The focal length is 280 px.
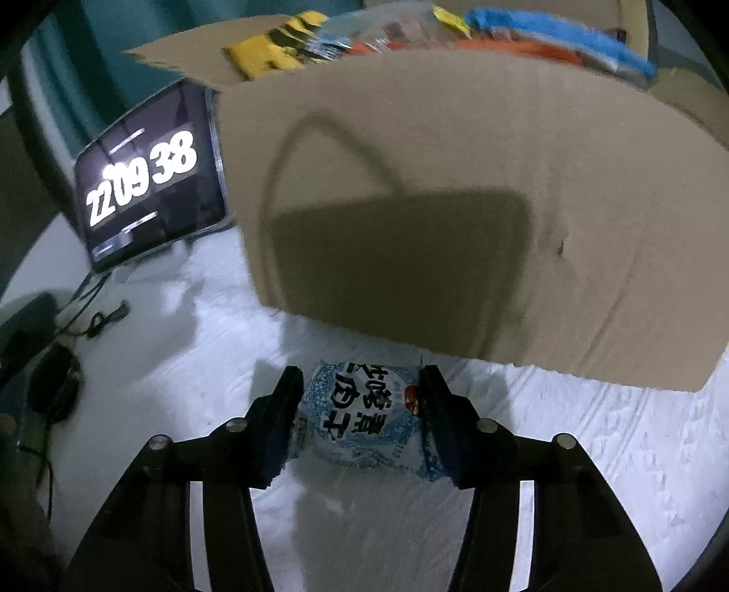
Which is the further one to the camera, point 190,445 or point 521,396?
point 521,396

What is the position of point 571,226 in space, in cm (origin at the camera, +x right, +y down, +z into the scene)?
(6.1, -2.0, 6.2)

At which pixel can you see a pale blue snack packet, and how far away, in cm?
(364,421), 9.1 cm

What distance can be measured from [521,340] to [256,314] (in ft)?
0.512

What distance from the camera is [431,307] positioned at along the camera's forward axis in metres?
0.101

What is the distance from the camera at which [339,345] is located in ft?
0.500

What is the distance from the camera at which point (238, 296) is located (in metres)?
0.192

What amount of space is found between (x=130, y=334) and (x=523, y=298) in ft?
0.952

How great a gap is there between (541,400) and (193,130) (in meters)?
0.343

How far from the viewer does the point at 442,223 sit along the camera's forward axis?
80mm

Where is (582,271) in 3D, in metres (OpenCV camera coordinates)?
(0.070, -0.008, 0.068)

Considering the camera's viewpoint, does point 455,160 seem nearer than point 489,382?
Yes

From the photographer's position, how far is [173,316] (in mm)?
193

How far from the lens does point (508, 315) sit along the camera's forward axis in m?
0.090

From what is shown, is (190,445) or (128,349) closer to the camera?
(190,445)

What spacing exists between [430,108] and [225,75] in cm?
10.4

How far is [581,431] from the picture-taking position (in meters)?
0.093

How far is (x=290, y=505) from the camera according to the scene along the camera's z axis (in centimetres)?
10.1
